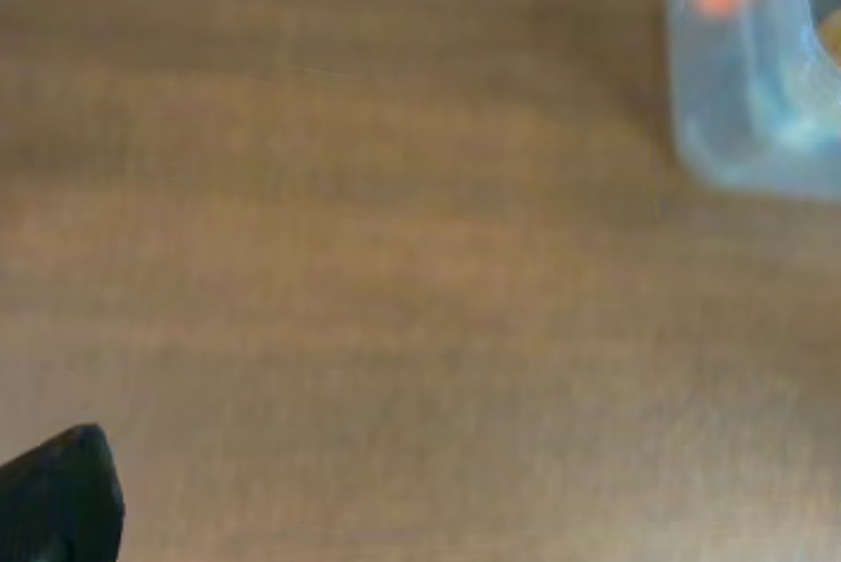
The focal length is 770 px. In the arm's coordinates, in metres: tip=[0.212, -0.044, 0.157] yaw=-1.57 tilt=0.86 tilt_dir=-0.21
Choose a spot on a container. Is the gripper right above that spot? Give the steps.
Container: pixel (792, 129)
Spot straight below the gripper: (371, 485)
Gap right in the picture ≈ 0.125 m
Gap up in the picture ≈ 0.111 m
Picture right, in the arm's axes = (cos(yaw), sin(yaw)) = (cos(-1.57), sin(-1.57)) = (0.001, -1.000)
Picture up, in the arm's axes = (-sin(yaw), cos(yaw)) = (1.000, 0.001)
Move = gap right × picture right + gap up × picture up = 0.125 × (0.001, -1.000) + 0.111 × (1.000, 0.001) = (0.111, -0.125) m
Goal = tip + move = (0.212, -0.044) + (0.111, -0.125) = (0.323, -0.169) m
Distance to move = √(0.111² + (-0.125)²) = 0.167 m
Lined up (within 0.02 m)? 0.167 ≥ 0.02, so no
